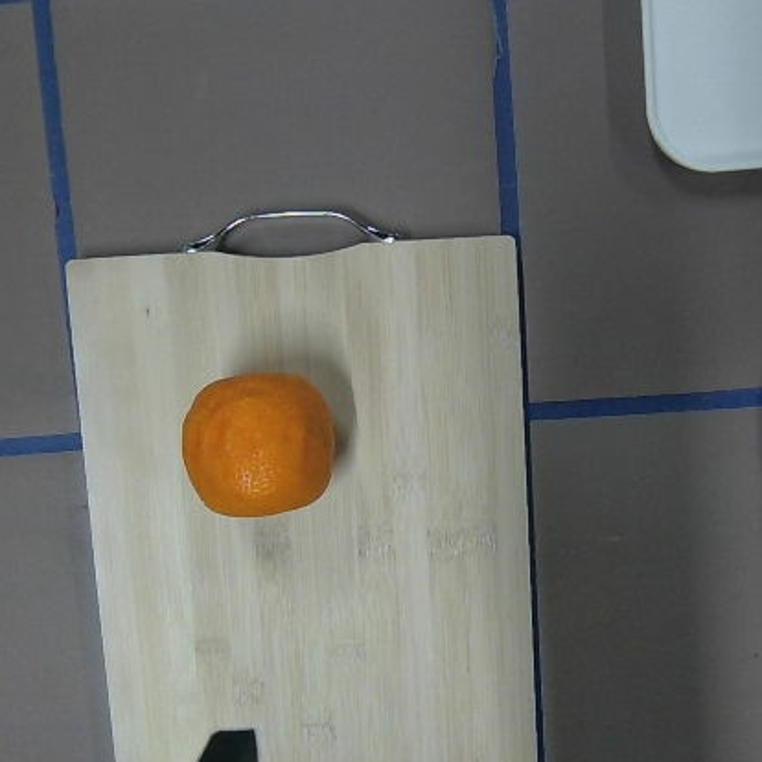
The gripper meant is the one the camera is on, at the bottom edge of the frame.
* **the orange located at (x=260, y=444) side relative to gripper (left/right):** left
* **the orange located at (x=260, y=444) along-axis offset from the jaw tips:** 24 centimeters
